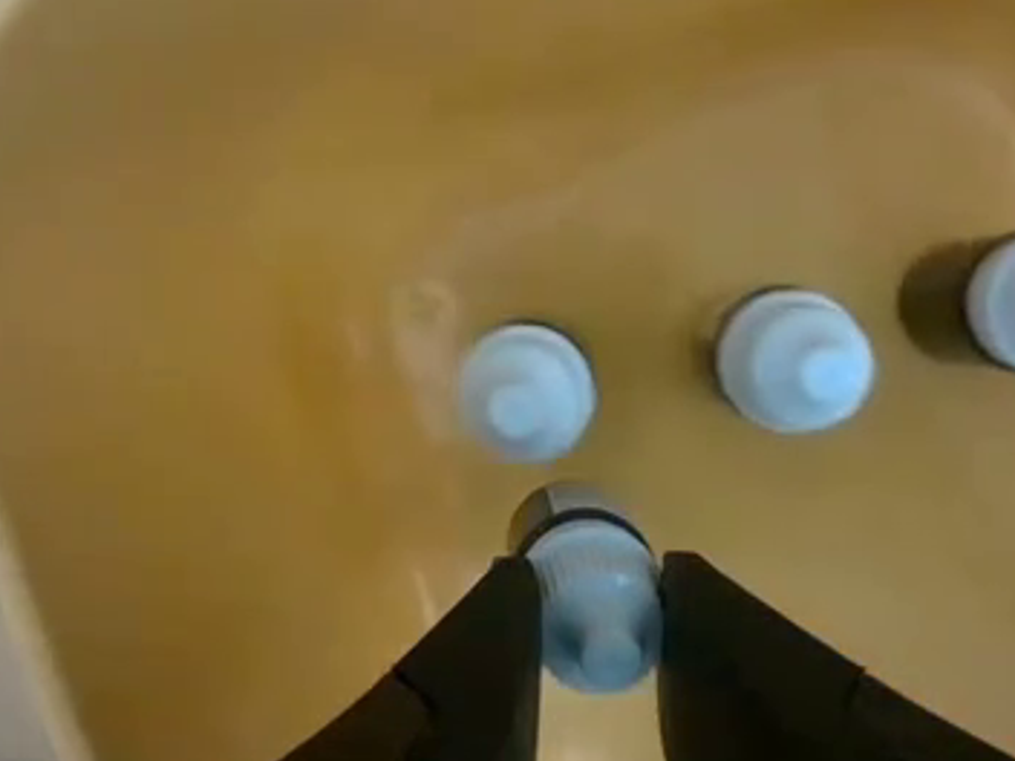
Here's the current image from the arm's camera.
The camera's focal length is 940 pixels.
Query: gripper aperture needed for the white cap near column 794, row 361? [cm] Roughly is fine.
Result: 2
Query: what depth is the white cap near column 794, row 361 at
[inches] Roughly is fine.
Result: 4
